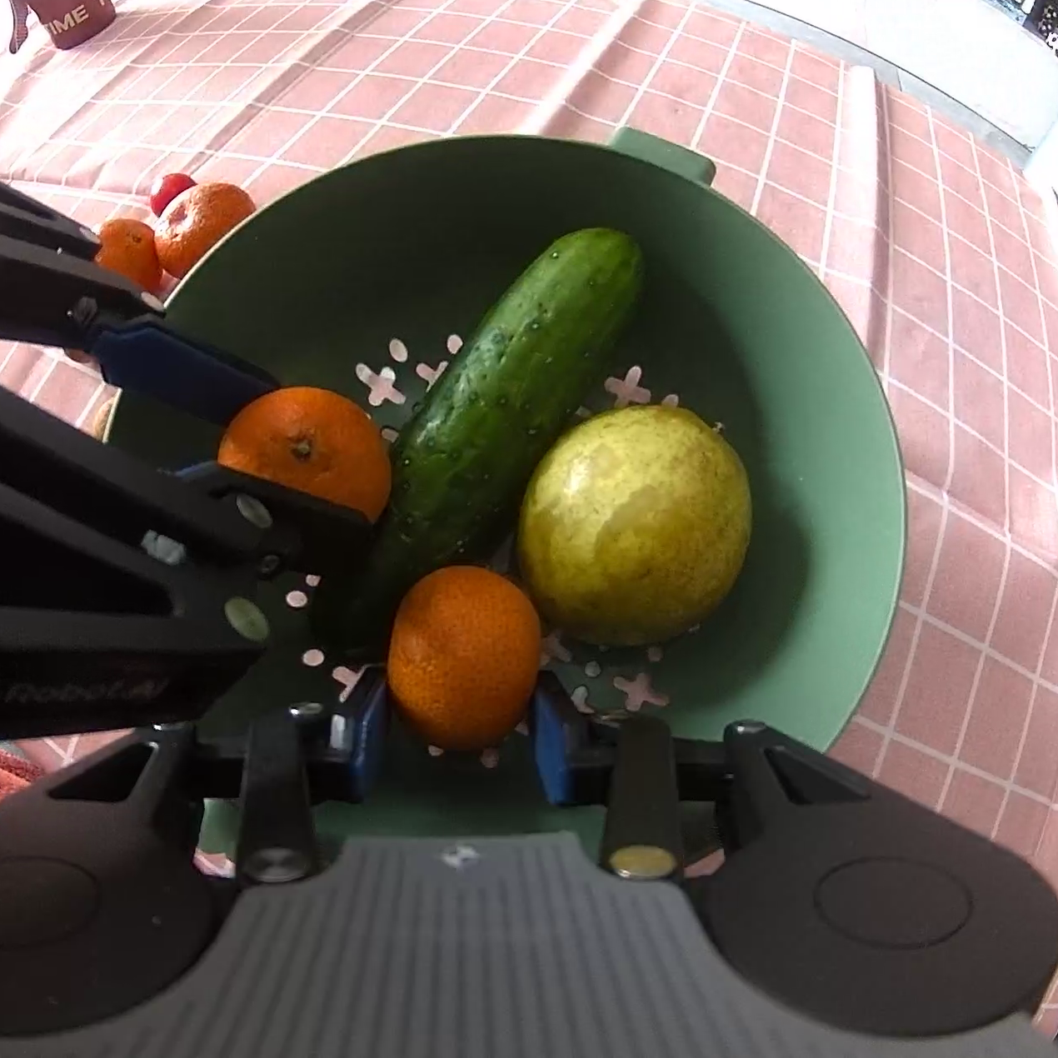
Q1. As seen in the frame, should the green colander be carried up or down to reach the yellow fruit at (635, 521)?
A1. down

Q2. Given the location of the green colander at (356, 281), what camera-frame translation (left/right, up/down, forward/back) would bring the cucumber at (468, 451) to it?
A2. 1.4 inches to the left, 2.3 inches up and 0.9 inches forward

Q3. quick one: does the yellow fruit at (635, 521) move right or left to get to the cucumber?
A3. left

